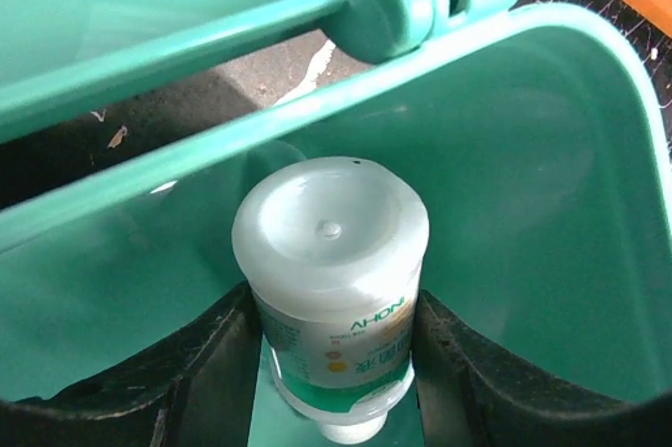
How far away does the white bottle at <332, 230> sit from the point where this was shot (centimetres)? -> The white bottle at <332, 230> sits about 11.2 centimetres away.
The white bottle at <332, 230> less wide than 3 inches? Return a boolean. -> True
